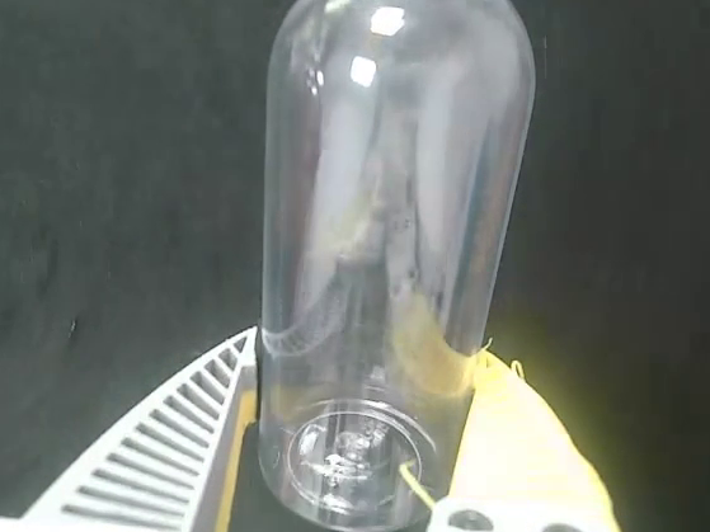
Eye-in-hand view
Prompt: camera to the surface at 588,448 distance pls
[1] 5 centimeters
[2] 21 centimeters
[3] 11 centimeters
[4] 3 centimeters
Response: [2] 21 centimeters

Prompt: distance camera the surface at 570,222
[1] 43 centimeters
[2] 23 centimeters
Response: [2] 23 centimeters

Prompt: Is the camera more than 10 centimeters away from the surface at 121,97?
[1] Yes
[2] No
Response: [1] Yes

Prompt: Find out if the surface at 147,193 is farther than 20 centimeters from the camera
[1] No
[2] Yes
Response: [2] Yes

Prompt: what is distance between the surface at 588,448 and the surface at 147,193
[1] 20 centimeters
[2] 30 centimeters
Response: [1] 20 centimeters

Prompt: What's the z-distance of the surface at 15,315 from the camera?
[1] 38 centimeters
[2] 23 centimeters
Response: [2] 23 centimeters

